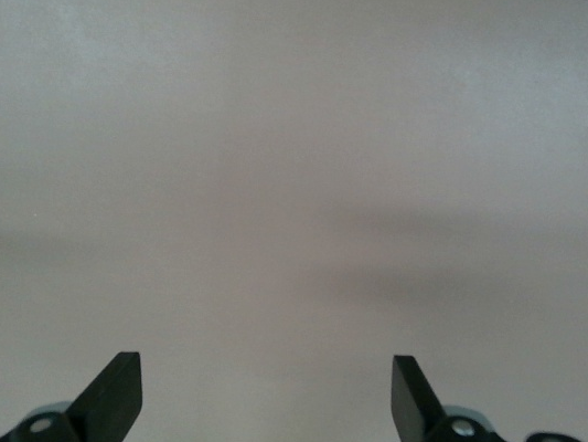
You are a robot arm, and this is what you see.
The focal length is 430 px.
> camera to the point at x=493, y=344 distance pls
61.7cm
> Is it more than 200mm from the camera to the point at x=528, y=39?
yes
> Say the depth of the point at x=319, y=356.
60.7cm
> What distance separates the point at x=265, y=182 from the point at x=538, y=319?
43.9cm
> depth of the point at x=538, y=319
61.1cm
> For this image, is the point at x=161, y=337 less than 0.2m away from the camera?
no
